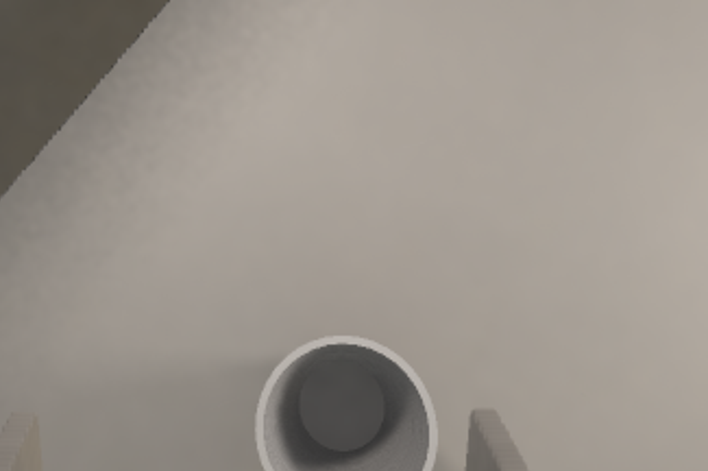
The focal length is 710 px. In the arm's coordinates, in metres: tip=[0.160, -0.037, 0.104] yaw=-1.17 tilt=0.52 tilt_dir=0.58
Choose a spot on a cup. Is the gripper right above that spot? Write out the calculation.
Cup: pixel (347, 432)
Where the gripper would land: (298, 378)
Error right in the image ≈ 0.023 m
Error up in the image ≈ -0.027 m
Image right, in the arm's axes = (cos(yaw), sin(yaw)) = (cos(-1.17), sin(-1.17)) = (0.390, -0.921)
Image up, in the arm's axes = (-sin(yaw), cos(yaw)) = (0.921, 0.390)
Move = error right * image right + error up * image up = 0.023 * (0.390, -0.921) + (-0.027) * (0.921, 0.390) = (-0.016, -0.032) m
Goal = tip + move = (0.160, -0.037) + (-0.016, -0.032) = (0.144, -0.069) m
Length of the move = sqrt((-0.016)^2 + (-0.032)^2) = 0.036 m
Lined up (within 0.02 m)? 0.036 >= 0.02, so no
